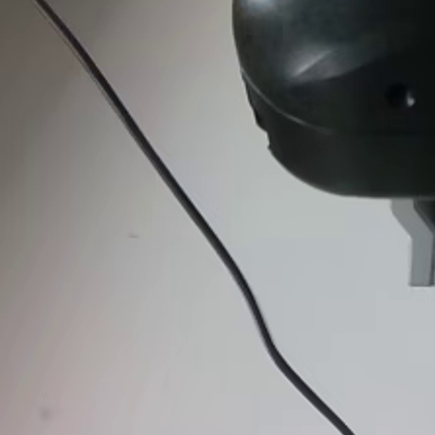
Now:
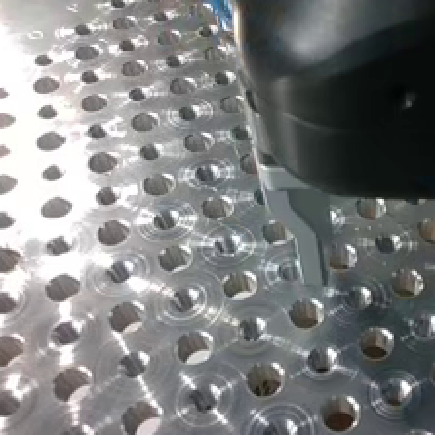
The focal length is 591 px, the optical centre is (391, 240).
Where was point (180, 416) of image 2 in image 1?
out of view
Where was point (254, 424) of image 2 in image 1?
out of view
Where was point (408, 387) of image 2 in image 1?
out of view
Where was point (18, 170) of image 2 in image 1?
out of view
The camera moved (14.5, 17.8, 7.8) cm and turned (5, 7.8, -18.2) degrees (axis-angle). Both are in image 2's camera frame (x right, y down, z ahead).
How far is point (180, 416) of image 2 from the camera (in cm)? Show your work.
In image 1: out of view, so can't triangulate
Estimated depth: about 13.7 cm
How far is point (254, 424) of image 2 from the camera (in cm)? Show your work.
In image 1: out of view, so can't triangulate
Estimated depth: about 13.7 cm
